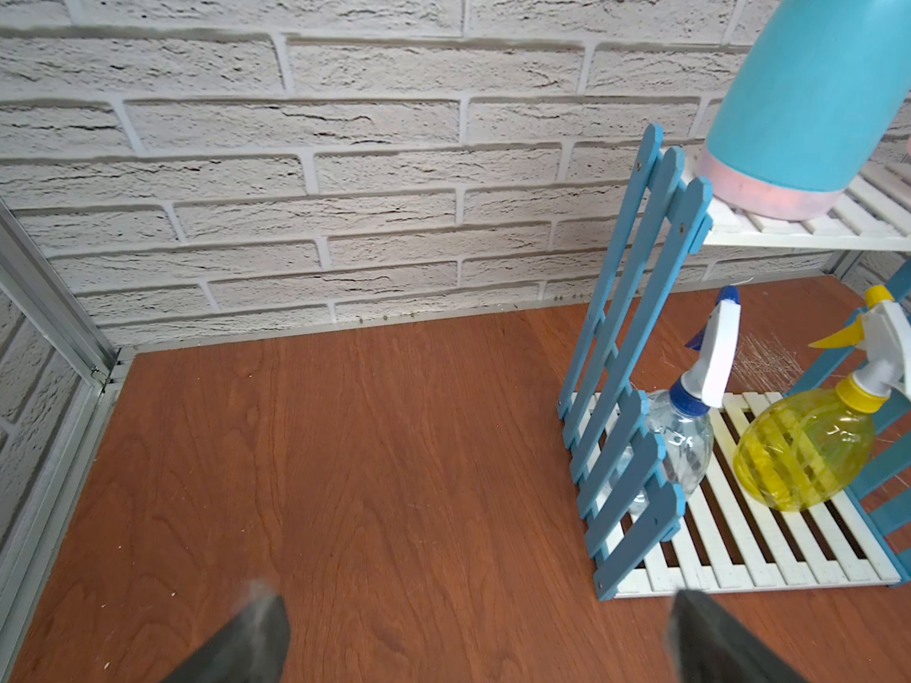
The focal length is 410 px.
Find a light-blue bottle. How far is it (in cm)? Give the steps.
Position in the image: (827, 74)
Edges: (750, 50), (888, 127)
Span in pixels = √((888 − 750)² + (127 − 50)²) = 158 px
Real span ≈ 7.9 cm
Distance from the camera = focal length × real span ÷ span in pixels = 410 × 7.9 ÷ 158 = 20.5 cm
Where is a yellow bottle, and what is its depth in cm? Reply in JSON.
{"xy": [806, 445], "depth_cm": 37.6}
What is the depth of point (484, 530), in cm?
40.0
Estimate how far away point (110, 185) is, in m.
0.415
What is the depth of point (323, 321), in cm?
58.7
